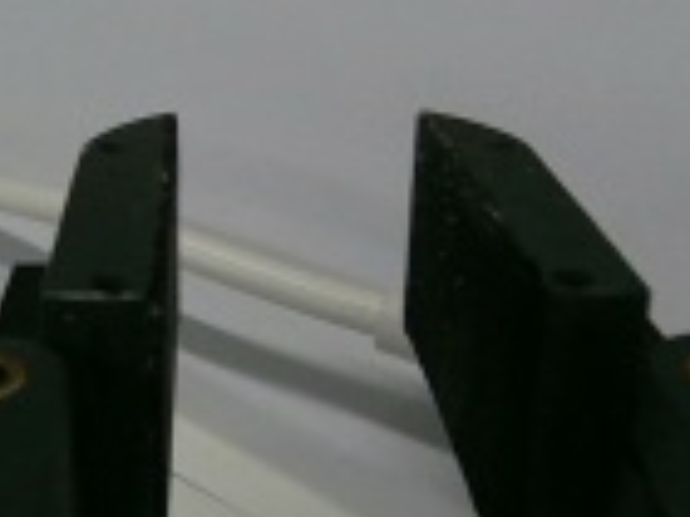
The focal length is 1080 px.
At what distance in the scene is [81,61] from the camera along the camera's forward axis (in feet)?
0.83

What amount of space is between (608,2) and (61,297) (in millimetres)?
213

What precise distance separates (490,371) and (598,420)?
0.01 m

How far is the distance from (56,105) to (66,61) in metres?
0.01

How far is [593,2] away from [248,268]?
4.86 inches

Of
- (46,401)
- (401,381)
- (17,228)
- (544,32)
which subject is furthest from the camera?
(544,32)

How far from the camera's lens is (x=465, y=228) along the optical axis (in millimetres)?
94

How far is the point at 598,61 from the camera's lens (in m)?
0.25

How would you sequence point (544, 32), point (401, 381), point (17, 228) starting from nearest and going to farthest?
point (401, 381) → point (17, 228) → point (544, 32)

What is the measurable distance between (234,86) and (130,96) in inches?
0.97

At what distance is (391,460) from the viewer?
193 millimetres

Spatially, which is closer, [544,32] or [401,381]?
[401,381]

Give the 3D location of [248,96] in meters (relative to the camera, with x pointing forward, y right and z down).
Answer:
(0.246, -0.023, -0.038)

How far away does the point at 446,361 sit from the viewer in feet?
0.33

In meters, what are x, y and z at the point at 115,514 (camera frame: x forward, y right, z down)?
(0.078, -0.017, 0.018)

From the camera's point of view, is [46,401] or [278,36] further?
[278,36]

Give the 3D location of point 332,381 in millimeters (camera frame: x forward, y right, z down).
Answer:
(202, -3, 22)

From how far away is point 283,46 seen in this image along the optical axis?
255 mm

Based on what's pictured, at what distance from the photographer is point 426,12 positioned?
10.24 inches

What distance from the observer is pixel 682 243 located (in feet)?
0.71

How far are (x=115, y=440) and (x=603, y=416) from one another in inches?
1.37

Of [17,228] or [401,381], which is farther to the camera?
[17,228]

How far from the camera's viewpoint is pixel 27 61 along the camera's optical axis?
25.5cm
